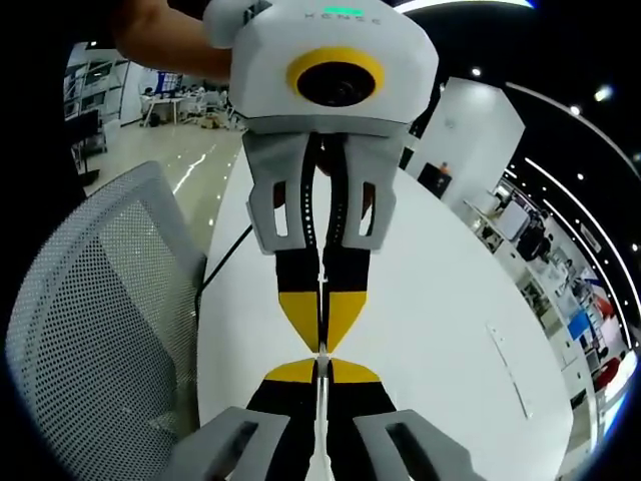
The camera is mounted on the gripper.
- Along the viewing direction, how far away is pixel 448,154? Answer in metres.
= 2.01
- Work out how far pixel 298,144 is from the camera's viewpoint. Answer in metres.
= 0.10
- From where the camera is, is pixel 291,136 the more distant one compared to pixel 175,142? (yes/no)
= no
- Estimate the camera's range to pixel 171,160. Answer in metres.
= 2.16
